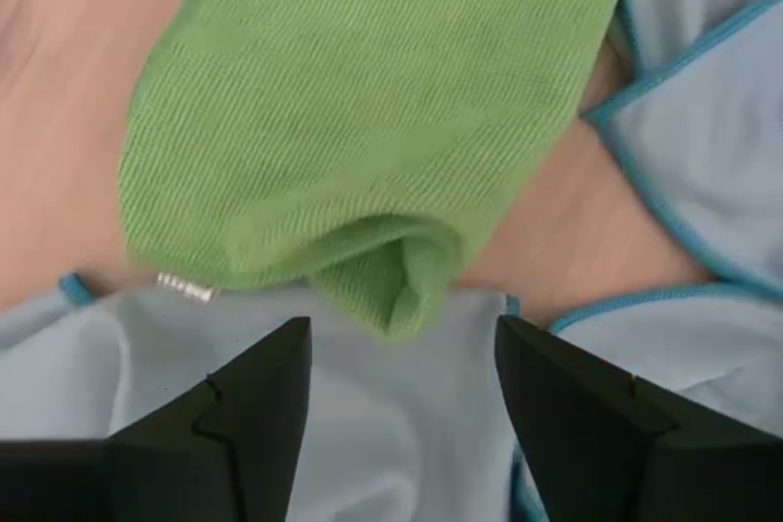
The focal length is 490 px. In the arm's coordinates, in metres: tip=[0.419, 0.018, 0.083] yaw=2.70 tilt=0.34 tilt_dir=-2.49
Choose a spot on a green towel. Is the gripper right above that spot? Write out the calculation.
Green towel: pixel (353, 108)
Spot straight below the gripper: (359, 299)
Error right in the image ≈ -0.003 m
Error up in the image ≈ 0.068 m
Image right, in the arm's axes = (cos(yaw), sin(yaw)) = (cos(2.70), sin(2.70)) = (-0.904, 0.427)
Image up, in the arm's axes = (-sin(yaw), cos(yaw)) = (-0.427, -0.904)
Move = error right × image right + error up × image up = -0.003 × (-0.904, 0.427) + 0.068 × (-0.427, -0.904) = (-0.026, -0.063) m
Target = tip + move = (0.419, 0.018) + (-0.026, -0.063) = (0.393, -0.045) m
Distance to move = √((-0.026)² + (-0.063)²) = 0.068 m
Lined up (within 0.02 m)? 0.068 ≥ 0.02, so no
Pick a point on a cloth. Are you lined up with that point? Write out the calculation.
Cloth: pixel (63, 371)
Spot straight below the gripper: (359, 299)
Error right in the image ≈ -0.097 m
Error up in the image ≈ -0.019 m
Image right, in the arm's axes = (cos(yaw), sin(yaw)) = (cos(2.70), sin(2.70)) = (-0.904, 0.427)
Image up, in the arm's axes = (-sin(yaw), cos(yaw)) = (-0.427, -0.904)
Move = error right × image right + error up × image up = -0.097 × (-0.904, 0.427) + (-0.019) × (-0.427, -0.904) = (0.096, -0.024) m
Target = tip + move = (0.419, 0.018) + (0.096, -0.024) = (0.515, -0.006) m
Distance to move = √(0.096² + (-0.024)²) = 0.099 m
Lined up (within 0.02 m)? 0.099 ≥ 0.02, so no
